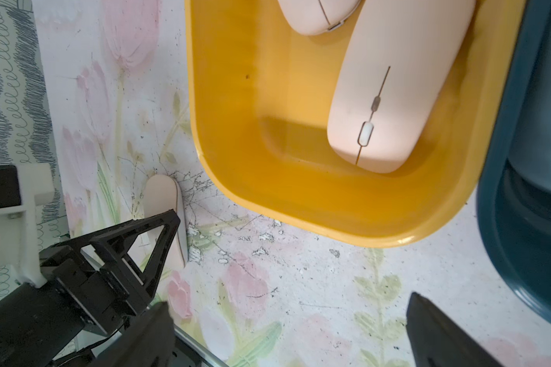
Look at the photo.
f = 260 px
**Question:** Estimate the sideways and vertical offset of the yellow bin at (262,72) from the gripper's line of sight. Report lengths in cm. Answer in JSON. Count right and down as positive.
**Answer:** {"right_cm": -2.2, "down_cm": -5.7}

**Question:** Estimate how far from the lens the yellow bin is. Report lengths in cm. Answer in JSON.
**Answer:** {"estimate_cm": 20.9}

